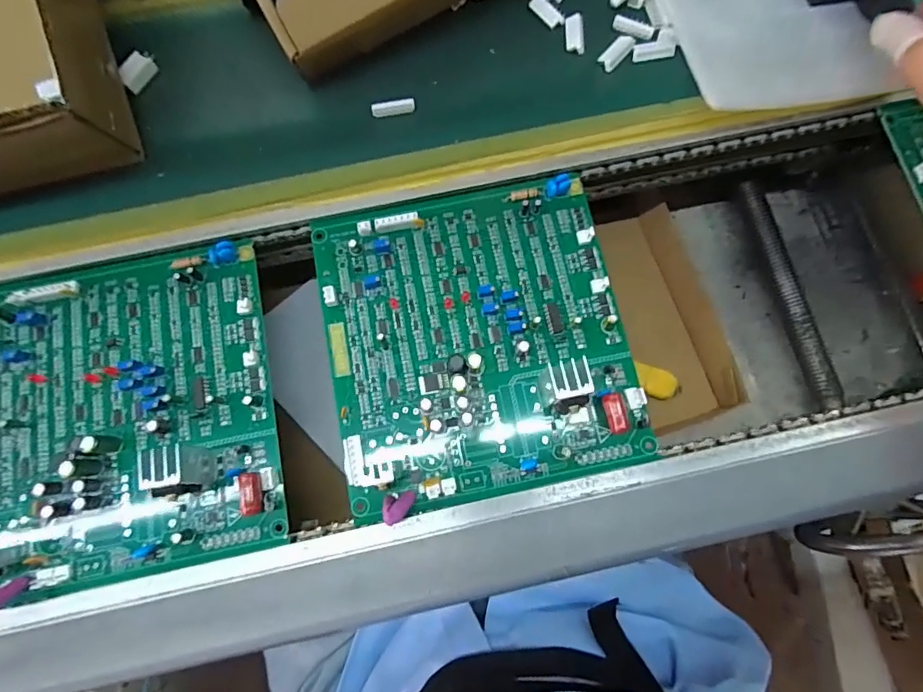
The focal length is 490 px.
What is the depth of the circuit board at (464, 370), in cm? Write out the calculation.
Edges: (333, 392), (626, 334)
Actual size: about 17.5 cm
Apparent size = sqrt((626 - 333)^2 + (392 - 334)^2) = 299 px
Depth = focal length * actual size / apparent size = 490 * 17.5 / 299 = 28.7 cm
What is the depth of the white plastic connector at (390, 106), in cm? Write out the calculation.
Edges: (371, 112), (415, 105)
Actual size: about 2.9 cm
Apparent size = sqrt((415 - 371)^2 + (112 - 105)^2) = 45 px
Depth = focal length * actual size / apparent size = 490 * 2.9 / 45 = 31.6 cm
